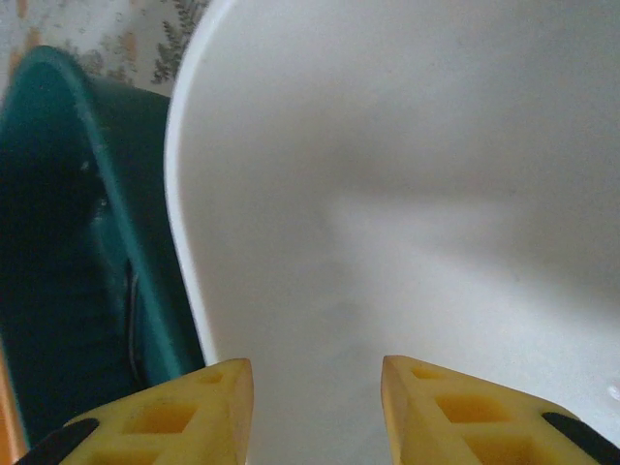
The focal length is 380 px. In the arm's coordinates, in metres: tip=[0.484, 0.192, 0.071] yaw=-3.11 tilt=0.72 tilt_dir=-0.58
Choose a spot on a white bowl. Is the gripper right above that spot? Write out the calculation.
White bowl: pixel (407, 194)
Where the gripper would land: (397, 326)
Gap right in the picture ~ 0.004 m
Gap up in the picture ~ 0.046 m
Picture right, in the arm's axes = (cos(yaw), sin(yaw)) = (cos(-3.11), sin(-3.11)) = (-1.000, -0.032)
Picture up, in the arm's axes = (-sin(yaw), cos(yaw)) = (0.032, -1.000)
Move = gap right * picture right + gap up * picture up = 0.004 * (-1.000, -0.032) + 0.046 * (0.032, -1.000) = (-0.003, -0.046) m
Target = tip + move = (0.484, 0.192) + (-0.003, -0.046) = (0.481, 0.146) m
Distance to move = sqrt((-0.003)**2 + (-0.046)**2) = 0.046 m
Lined up (within 0.02 m)? 0.046 >= 0.02, so no
